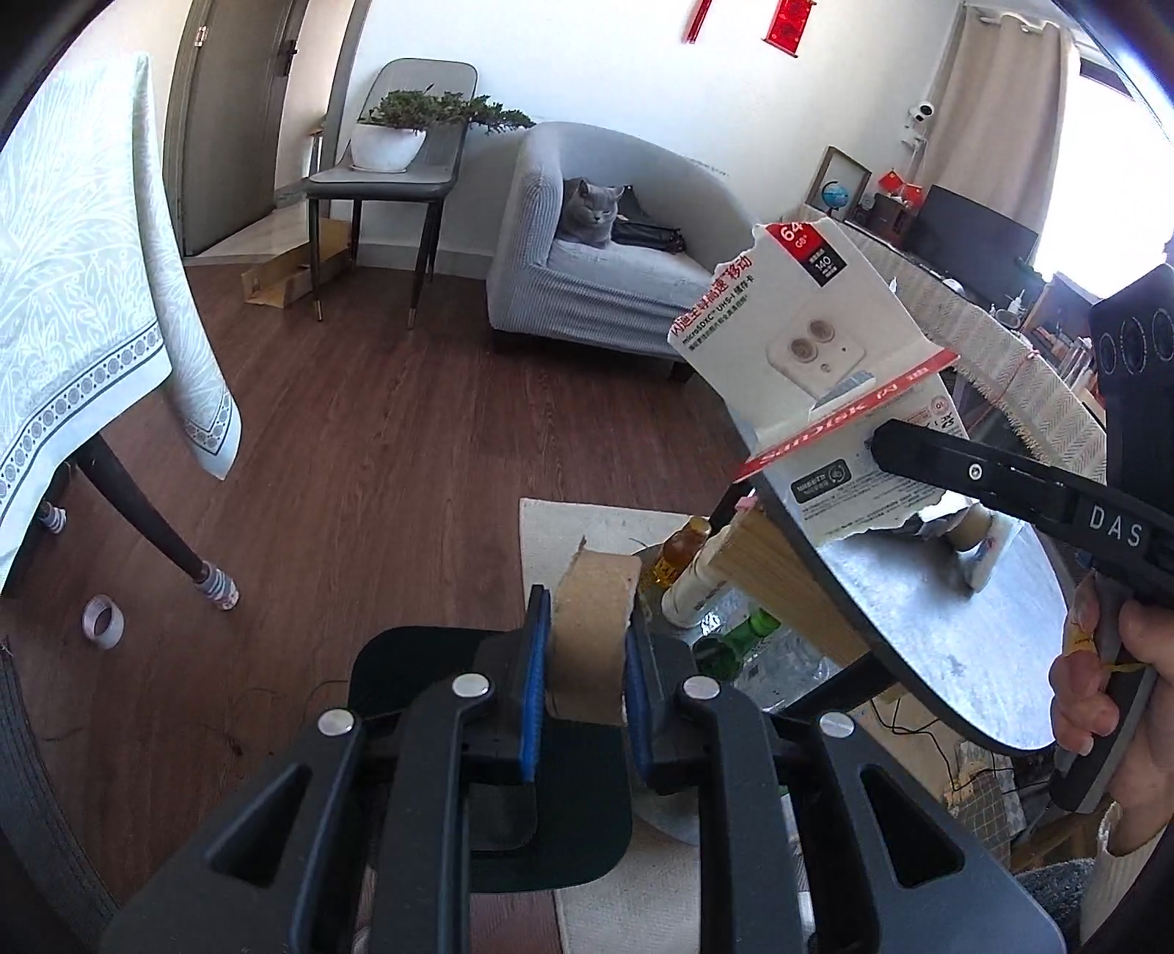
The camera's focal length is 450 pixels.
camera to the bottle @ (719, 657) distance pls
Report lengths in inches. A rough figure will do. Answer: Approximately 17 inches.
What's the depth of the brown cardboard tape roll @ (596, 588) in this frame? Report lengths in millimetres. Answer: Approximately 108 millimetres.
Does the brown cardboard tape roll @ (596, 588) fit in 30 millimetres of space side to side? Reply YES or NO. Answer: YES.
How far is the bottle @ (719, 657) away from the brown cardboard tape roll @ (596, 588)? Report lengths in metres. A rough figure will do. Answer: Approximately 0.39 metres.
